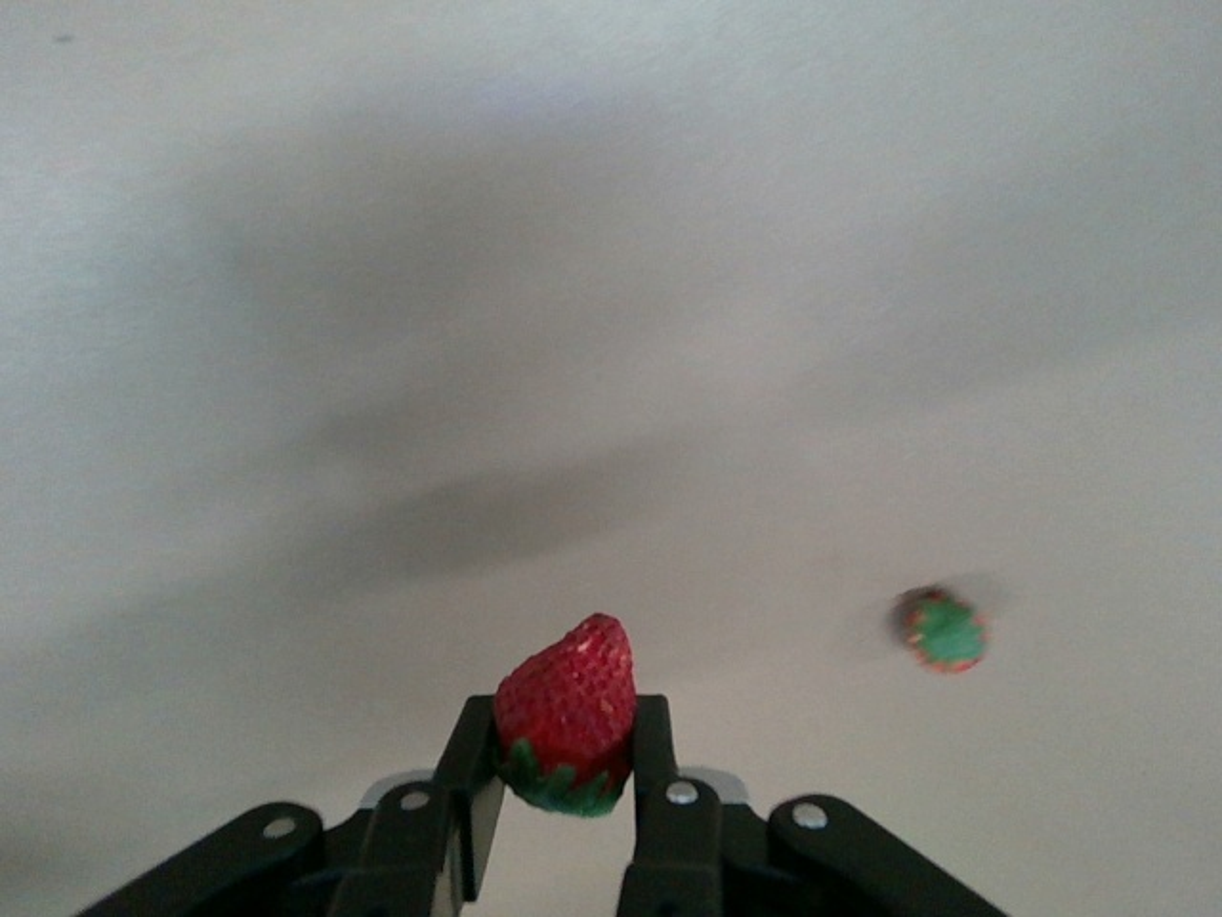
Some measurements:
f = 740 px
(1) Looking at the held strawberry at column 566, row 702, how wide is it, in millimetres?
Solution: 28mm
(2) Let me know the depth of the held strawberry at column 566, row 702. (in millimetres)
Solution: 146mm
